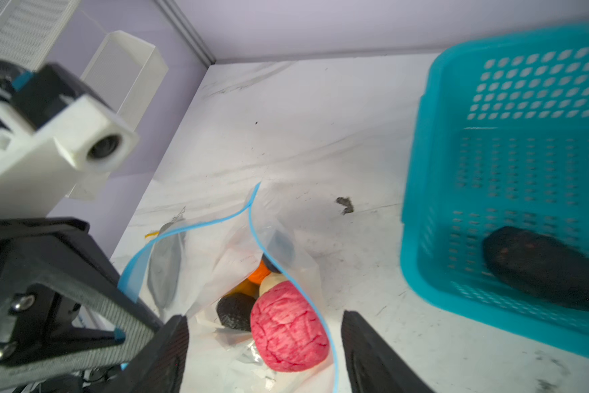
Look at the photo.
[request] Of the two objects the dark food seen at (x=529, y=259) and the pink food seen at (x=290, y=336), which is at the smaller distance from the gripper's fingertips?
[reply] The pink food
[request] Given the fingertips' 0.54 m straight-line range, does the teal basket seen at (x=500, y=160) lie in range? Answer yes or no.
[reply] Yes
